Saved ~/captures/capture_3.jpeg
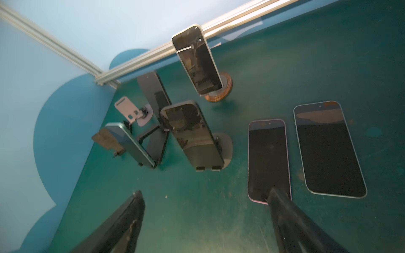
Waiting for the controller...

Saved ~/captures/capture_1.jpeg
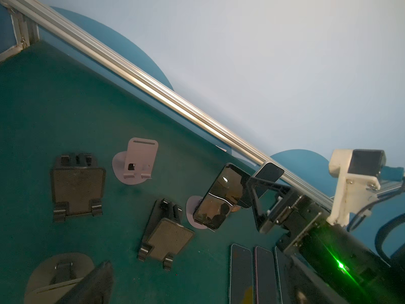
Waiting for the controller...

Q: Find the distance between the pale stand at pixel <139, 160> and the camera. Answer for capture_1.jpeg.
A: about 34.2 cm
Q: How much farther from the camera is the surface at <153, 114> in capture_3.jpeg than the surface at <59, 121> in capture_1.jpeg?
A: 16.0 cm
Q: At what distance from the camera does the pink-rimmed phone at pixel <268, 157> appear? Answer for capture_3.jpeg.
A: about 27.5 cm
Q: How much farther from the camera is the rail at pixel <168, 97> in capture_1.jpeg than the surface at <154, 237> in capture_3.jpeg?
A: 14.6 cm
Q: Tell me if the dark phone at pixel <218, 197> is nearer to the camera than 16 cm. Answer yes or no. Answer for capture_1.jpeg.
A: no
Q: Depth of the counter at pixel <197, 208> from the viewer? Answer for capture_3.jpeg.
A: about 30.5 cm
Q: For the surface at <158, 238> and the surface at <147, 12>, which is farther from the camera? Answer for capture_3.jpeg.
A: the surface at <147, 12>
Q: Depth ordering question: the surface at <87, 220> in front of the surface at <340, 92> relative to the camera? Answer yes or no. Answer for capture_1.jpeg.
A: yes
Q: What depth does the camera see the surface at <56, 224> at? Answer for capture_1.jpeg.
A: about 26.7 cm
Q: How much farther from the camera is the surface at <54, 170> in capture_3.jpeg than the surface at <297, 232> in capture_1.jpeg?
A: 36.9 cm
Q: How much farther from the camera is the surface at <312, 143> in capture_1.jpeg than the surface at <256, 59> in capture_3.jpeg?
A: 19.0 cm
